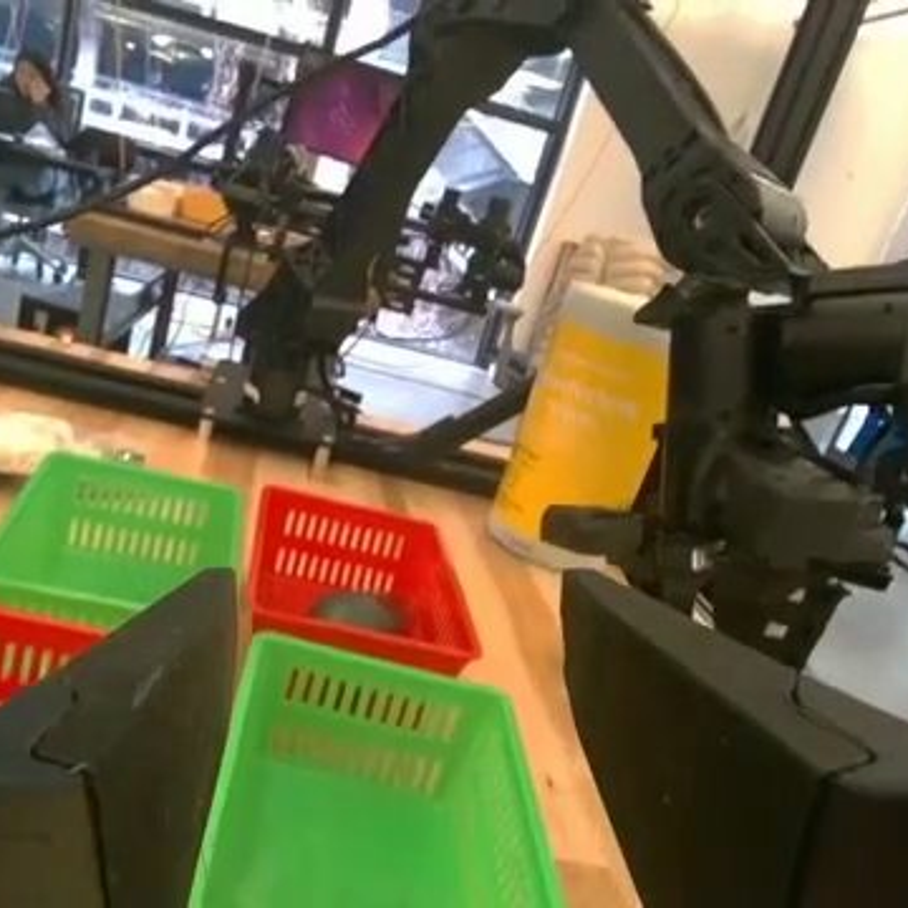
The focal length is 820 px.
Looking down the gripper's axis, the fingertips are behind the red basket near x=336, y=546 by 0.370m.
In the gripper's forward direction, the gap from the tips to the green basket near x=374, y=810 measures 0.178m.
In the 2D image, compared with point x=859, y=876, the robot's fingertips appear higher.
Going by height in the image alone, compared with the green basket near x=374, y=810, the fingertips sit higher.
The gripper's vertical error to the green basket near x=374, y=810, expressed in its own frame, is 0.202m down.
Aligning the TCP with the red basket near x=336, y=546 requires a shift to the left.
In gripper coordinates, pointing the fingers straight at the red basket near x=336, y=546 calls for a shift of 0.013m left and 0.170m down.
